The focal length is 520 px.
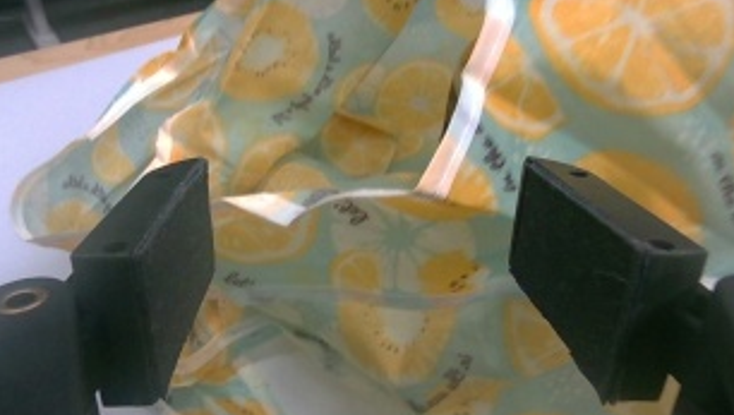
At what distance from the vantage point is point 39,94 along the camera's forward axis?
1.177 feet

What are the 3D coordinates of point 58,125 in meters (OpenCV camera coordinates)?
(-0.210, -0.056, 0.340)

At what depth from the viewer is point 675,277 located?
0.077 metres

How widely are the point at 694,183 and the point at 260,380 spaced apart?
185mm

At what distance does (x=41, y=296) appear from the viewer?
0.225 feet

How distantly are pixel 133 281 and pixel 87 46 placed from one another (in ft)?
1.477

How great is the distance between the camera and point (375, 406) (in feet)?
0.783

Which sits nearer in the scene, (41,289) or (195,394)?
(41,289)

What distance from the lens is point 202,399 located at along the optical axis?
8.64 inches

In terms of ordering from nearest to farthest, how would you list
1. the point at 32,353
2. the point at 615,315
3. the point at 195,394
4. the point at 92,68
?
the point at 32,353 < the point at 615,315 < the point at 195,394 < the point at 92,68

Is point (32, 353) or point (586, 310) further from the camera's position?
point (586, 310)

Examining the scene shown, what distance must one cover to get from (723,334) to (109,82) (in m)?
0.409

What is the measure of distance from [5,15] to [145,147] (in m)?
1.836

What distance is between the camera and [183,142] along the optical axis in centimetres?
18.3

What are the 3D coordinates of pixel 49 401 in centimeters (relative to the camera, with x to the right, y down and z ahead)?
(-3.3, 2.0, 5.2)

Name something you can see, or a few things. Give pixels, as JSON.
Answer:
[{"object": "cloth", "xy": [492, 164]}]

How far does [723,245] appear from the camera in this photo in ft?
0.522

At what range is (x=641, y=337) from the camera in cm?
8.0
